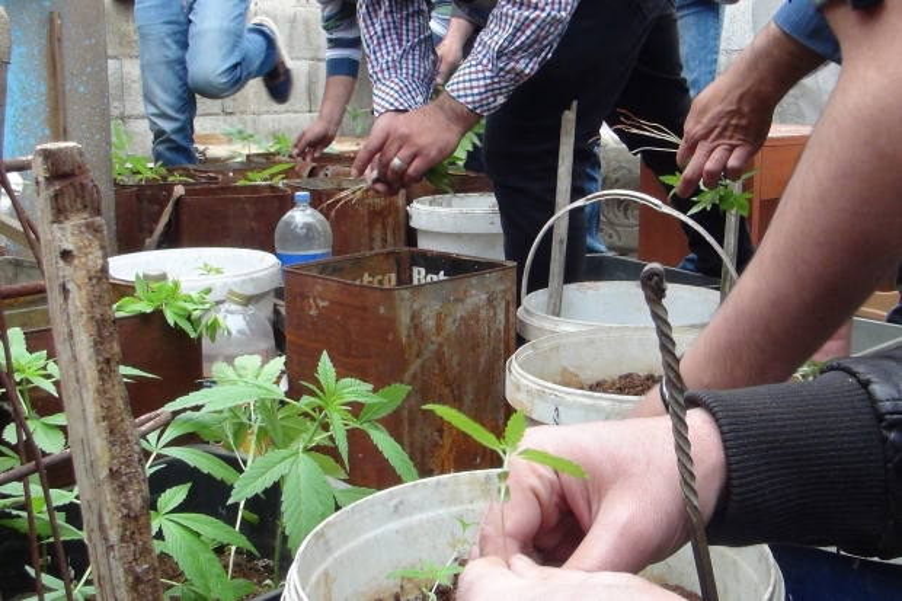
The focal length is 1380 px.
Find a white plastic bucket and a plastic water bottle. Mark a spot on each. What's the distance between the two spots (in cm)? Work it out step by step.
White plastic bucket: pixel (614, 309), depth ≈ 212.7 cm
Plastic water bottle: pixel (239, 335), depth ≈ 194.6 cm
Gap across the image ≈ 55.3 cm
Depth gap = 212.7 - 194.6 = 18.1 cm
Total distance = sqrt(gap across the image^2 + depth gap^2) = sqrt(55.3^2 + 18.1^2) = 58.2 cm
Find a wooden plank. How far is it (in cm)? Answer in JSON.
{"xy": [557, 207], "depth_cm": 194.2}
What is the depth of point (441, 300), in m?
1.755
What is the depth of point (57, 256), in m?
1.110
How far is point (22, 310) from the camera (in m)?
1.751
